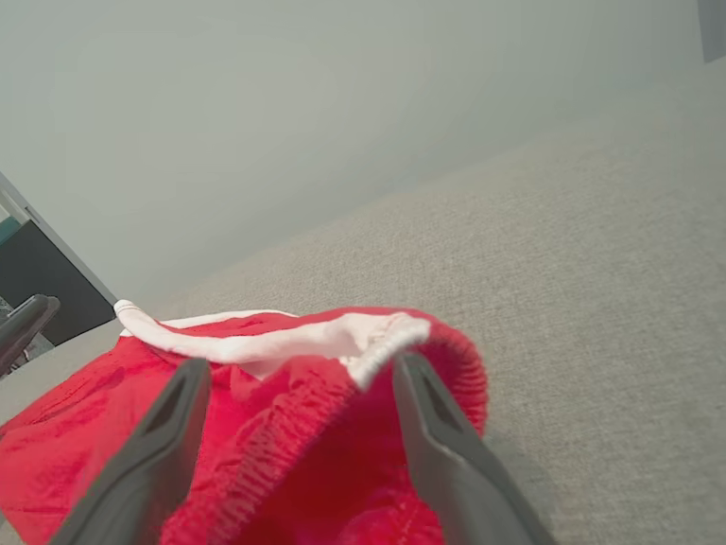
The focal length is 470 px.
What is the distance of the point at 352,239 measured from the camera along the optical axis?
0.34 meters

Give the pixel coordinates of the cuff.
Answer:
(344,377)

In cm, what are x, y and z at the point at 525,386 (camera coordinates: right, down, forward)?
(5.5, 3.9, 16.4)

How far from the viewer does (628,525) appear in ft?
0.39

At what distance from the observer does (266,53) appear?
61.1 cm

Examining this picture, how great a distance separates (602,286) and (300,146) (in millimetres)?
548

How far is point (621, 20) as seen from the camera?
0.58 m

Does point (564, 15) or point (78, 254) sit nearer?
point (564, 15)

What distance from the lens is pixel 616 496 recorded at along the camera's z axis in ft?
0.41

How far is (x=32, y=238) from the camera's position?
132.9cm

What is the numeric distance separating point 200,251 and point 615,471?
745 mm

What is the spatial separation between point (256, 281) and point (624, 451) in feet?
0.92

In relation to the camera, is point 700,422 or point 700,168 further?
point 700,168

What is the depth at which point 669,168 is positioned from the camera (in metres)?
0.23

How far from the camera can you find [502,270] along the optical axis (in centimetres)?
22.2

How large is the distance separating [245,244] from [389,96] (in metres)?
0.31

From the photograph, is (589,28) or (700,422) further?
(589,28)

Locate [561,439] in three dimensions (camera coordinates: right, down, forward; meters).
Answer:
(0.059, 0.050, 0.143)
